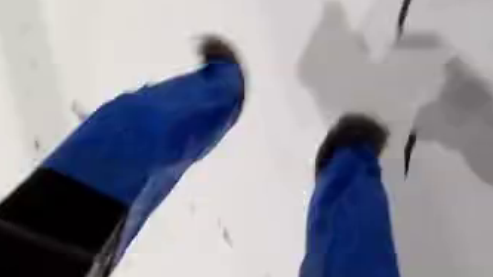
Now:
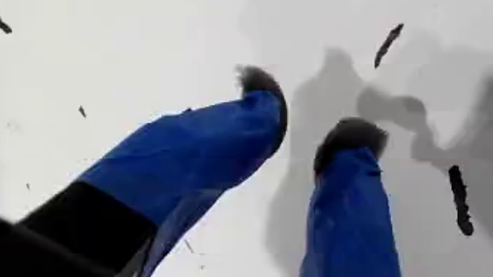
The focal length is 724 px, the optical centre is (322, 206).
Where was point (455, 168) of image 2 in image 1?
out of view
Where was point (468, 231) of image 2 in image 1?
out of view
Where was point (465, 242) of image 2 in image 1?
out of view
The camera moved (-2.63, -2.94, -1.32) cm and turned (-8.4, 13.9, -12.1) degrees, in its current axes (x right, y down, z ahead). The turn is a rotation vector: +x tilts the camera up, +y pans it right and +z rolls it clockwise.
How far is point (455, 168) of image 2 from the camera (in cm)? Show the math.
Match in image 1: out of view, so can't triangulate
Estimated depth ≈ 17.4 cm
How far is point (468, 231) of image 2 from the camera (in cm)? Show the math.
Match in image 1: out of view, so can't triangulate
Estimated depth ≈ 17.7 cm
